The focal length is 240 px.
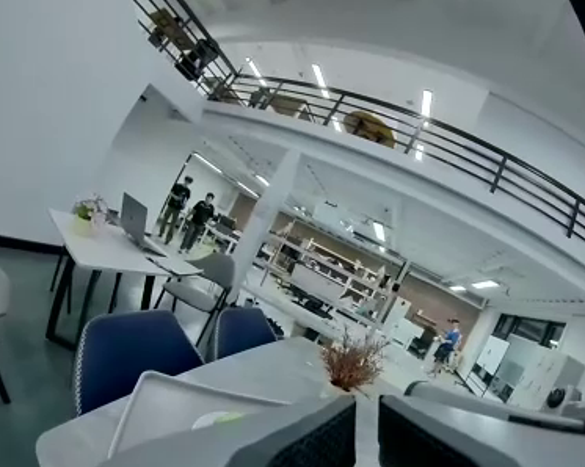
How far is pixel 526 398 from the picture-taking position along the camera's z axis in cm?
175.1

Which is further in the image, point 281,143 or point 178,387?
point 281,143

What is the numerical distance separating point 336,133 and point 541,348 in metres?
4.457

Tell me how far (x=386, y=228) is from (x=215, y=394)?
428.2 centimetres

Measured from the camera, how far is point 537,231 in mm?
1718

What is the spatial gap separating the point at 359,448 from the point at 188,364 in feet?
1.779

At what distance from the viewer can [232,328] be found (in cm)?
84.0

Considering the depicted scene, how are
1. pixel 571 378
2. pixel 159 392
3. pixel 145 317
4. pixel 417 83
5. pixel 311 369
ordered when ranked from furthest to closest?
pixel 417 83 > pixel 571 378 > pixel 311 369 > pixel 145 317 > pixel 159 392

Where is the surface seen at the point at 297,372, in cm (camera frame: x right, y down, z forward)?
(-0.5, 47.5, 73.9)

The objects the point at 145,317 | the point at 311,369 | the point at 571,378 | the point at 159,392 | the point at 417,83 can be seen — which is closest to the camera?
the point at 159,392

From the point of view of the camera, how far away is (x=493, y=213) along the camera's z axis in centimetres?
202.7

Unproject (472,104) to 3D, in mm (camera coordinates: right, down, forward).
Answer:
(3283, -2794, 3663)

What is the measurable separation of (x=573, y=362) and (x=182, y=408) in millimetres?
4162

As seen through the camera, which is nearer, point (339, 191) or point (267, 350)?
point (267, 350)

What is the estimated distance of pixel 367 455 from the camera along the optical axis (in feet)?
1.319

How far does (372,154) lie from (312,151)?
2.649 feet

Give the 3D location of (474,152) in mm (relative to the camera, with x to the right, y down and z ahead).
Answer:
(2223, -1175, 2466)

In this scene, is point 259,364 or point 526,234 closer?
point 259,364

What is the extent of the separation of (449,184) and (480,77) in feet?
6.902

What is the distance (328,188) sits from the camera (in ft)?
15.675

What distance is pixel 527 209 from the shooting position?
2.010 m

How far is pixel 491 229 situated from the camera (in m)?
2.004

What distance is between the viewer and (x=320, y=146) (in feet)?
10.186
